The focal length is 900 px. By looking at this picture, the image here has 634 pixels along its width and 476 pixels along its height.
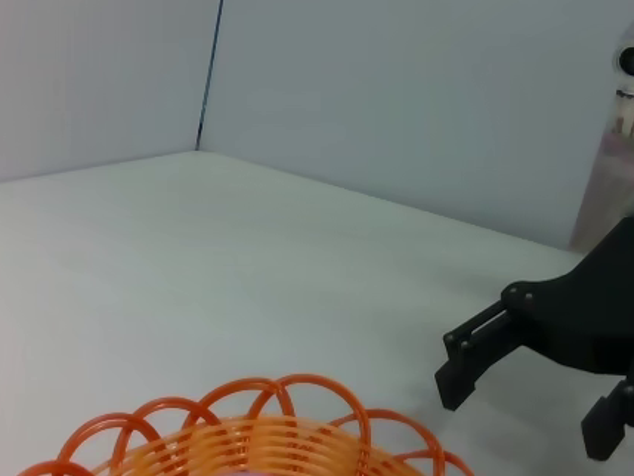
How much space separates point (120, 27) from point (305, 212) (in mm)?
208

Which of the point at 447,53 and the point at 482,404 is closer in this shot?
the point at 482,404

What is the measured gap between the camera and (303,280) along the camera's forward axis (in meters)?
0.570

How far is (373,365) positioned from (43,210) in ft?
0.866

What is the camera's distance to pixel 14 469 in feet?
1.031

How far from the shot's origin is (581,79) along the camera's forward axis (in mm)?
783

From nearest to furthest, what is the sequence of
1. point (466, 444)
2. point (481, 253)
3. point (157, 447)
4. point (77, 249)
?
point (157, 447) → point (466, 444) → point (77, 249) → point (481, 253)

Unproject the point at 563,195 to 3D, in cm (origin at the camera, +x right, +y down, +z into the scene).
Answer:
(22.0, -3.8, 80.8)

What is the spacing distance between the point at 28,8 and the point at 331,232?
0.884 feet

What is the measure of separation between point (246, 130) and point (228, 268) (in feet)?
1.141

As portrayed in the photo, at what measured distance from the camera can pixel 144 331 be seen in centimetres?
44.6

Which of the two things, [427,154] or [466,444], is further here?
[427,154]

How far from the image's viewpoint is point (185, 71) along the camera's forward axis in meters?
0.826

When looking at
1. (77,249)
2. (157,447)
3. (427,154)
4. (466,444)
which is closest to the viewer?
(157,447)

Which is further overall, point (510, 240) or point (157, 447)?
point (510, 240)

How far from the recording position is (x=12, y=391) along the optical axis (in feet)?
1.195

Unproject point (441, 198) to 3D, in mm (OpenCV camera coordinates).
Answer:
(116, -37, 841)

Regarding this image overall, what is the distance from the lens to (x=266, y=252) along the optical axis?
613 millimetres

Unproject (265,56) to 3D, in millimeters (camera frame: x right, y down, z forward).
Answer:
(-50, -175, 865)

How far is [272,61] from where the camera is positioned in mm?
864

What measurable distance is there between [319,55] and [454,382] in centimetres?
52.5

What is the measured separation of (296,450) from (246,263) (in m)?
0.278

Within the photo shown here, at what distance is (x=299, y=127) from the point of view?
2.850 ft
